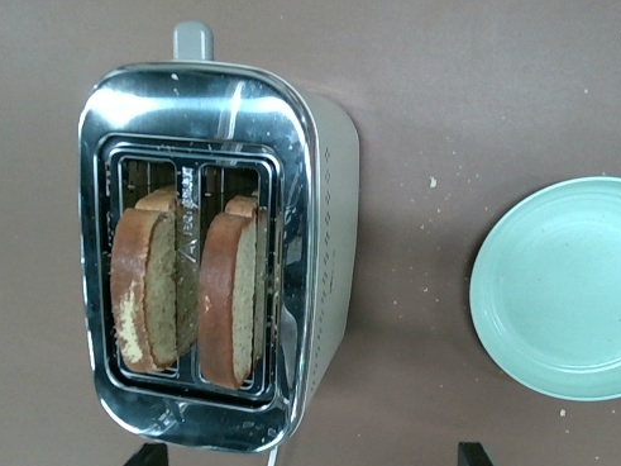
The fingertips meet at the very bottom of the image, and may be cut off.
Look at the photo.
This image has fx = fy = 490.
The sideways and vertical offset from the gripper's axis to the toaster @ <209, 256> is 0.060 m to the left and 0.060 m up.
